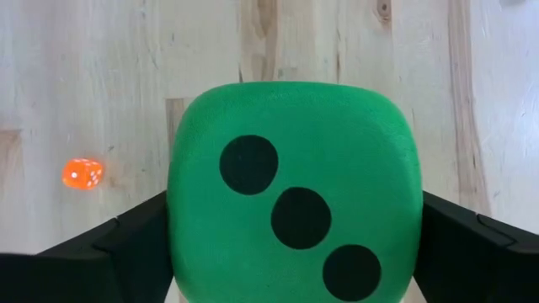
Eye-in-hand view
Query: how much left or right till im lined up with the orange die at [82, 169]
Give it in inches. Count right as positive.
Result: -4.4
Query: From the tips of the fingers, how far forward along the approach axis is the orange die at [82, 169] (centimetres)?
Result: 4.0
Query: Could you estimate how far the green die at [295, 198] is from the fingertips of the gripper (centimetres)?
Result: 3.2
